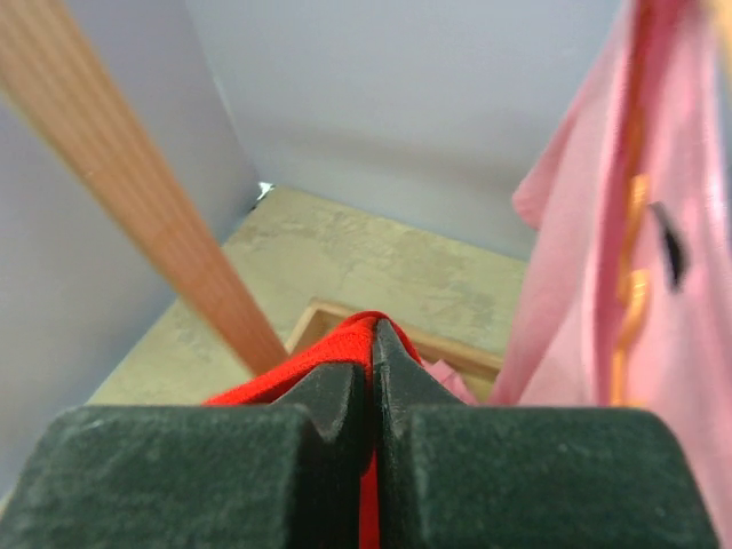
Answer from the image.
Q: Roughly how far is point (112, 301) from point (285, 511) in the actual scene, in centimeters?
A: 71.2
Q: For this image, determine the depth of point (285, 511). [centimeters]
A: 3.2
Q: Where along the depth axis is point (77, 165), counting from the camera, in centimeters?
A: 23.2
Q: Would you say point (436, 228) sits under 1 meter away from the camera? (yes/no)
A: Yes.
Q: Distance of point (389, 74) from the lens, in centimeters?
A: 53.4
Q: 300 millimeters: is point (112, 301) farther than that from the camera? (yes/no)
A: Yes.
